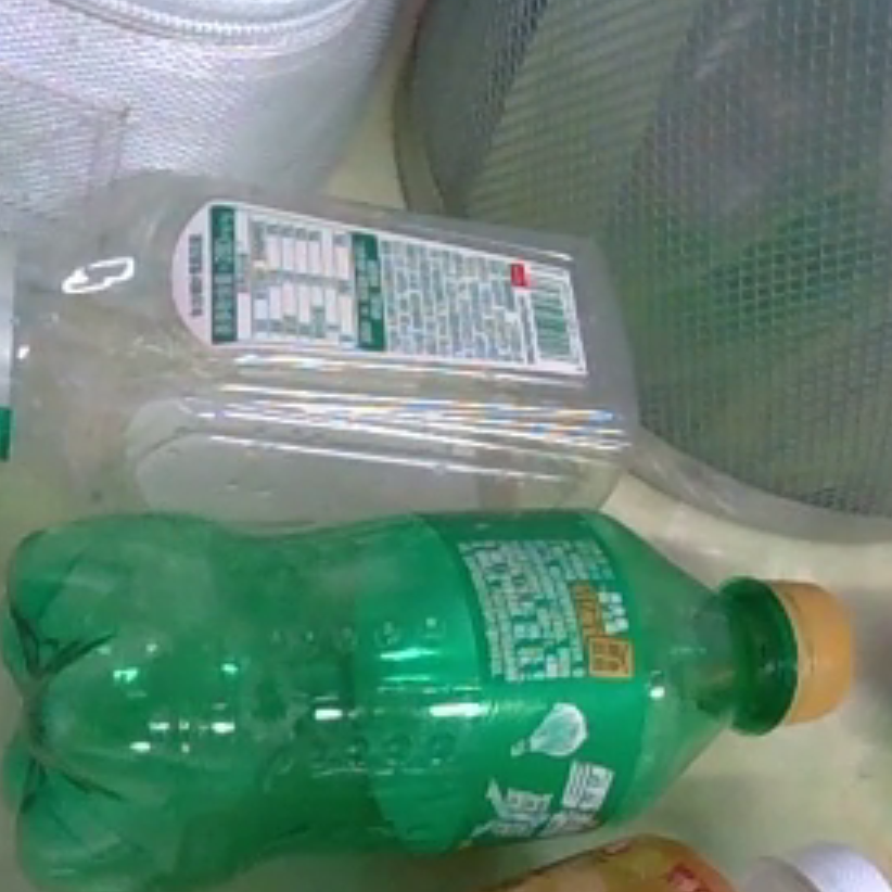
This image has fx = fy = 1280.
Quick check: width of the green bottle at (463, 678)? Report lengths in mm. Just the number.
57
Please report the distance between the lens and the white container at (190, 346). Report lengths in mm. Just the number.
217
